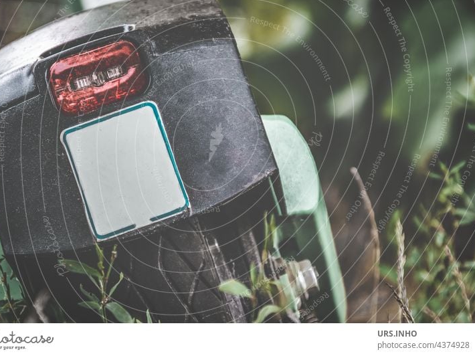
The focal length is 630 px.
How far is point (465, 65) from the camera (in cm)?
37.7
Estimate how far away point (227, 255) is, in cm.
35.9
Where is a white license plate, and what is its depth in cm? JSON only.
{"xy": [125, 170], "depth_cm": 35.0}
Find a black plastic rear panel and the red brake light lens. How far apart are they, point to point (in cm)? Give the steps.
Black plastic rear panel: at (173, 85), depth ≈ 34.8 cm
Red brake light lens: at (97, 77), depth ≈ 34.6 cm
Difference in the image plane ≈ 4.2 cm
Depth difference = 34.8 - 34.6 = 0.2 cm
Total distance = √(difference in the image plane² + depth difference²) = √(4.2² + 0.2²) = 4.2 cm
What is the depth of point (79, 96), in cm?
34.5
